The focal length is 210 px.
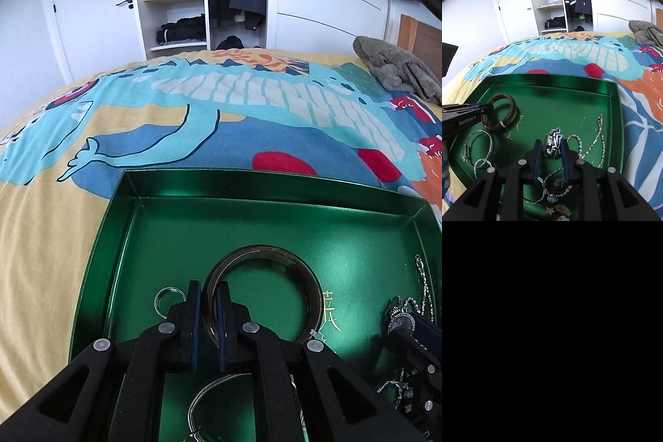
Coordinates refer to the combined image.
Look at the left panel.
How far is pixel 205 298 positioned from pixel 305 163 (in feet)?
0.516

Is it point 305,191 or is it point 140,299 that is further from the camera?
point 305,191

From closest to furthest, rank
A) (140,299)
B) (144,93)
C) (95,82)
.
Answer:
1. (140,299)
2. (144,93)
3. (95,82)

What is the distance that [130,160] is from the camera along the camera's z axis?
19.8 centimetres

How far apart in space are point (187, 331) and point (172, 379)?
5.7 centimetres

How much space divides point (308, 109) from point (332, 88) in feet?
0.703

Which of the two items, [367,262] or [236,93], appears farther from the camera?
[236,93]

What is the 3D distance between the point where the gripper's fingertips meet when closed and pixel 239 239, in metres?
0.041

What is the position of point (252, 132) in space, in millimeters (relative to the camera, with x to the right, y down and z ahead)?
(36, -98, 217)

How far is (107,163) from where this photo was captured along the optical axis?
195 mm

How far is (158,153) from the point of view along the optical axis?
7.91 inches

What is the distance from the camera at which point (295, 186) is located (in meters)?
0.152

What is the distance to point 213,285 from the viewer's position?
0.113 meters

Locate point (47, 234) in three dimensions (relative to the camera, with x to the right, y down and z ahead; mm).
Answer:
(-164, 10, 148)

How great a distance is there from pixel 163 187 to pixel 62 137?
10.04 inches

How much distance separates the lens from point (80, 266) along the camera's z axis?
0.435ft

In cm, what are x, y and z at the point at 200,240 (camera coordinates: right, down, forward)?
(-1.4, 1.4, 14.8)

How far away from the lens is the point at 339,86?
0.376m

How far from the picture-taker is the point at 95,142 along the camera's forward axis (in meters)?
0.224

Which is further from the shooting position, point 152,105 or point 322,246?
point 152,105

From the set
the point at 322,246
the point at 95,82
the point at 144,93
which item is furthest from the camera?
the point at 95,82

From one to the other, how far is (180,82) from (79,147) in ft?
0.754

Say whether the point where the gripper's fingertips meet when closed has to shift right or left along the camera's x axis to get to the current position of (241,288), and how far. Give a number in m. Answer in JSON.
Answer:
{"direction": "right", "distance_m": 0.022}

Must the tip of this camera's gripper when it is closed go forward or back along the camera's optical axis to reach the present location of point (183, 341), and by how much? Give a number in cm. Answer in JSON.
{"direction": "back", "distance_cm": 5.9}

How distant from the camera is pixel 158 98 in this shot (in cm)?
28.7

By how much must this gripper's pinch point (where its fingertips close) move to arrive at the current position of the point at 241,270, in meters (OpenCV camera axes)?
(0.022, -0.008, 0.008)

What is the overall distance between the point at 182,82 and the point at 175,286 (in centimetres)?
36.5
